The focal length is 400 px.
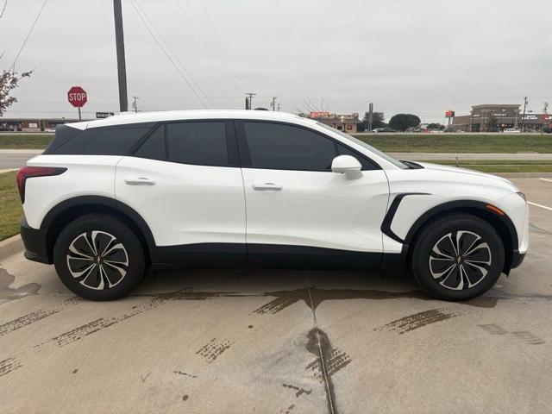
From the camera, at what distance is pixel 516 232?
3.37 meters

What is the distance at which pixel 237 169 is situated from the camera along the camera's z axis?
11.1 ft

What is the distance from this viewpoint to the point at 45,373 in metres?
2.56

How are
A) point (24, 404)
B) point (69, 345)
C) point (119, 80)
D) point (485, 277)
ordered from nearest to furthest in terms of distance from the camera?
point (24, 404), point (69, 345), point (485, 277), point (119, 80)

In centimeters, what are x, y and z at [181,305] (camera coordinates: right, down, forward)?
(-83, 87, 347)

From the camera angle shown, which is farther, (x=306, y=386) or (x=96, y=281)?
(x=96, y=281)

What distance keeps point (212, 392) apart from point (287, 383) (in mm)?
455

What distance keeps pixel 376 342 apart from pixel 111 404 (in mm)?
1775

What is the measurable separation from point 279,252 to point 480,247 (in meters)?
1.70

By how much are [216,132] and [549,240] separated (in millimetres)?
4708

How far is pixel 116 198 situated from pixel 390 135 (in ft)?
158

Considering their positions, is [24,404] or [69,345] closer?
[24,404]

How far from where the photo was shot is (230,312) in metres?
3.32

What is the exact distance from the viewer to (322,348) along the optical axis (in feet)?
9.17

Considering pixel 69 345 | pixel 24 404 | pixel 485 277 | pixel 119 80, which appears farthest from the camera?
pixel 119 80

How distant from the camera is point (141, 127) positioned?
140 inches

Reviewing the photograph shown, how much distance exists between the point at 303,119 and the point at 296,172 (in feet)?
1.83

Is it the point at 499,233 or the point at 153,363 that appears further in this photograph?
the point at 499,233

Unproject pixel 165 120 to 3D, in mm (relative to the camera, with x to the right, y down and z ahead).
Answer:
(-1005, -786, 3588)

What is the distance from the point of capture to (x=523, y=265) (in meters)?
4.40

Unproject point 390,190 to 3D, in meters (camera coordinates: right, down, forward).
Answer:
(0.96, -0.14, 3.32)

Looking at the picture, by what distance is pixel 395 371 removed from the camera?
2.53 m

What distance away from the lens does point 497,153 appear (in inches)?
1142
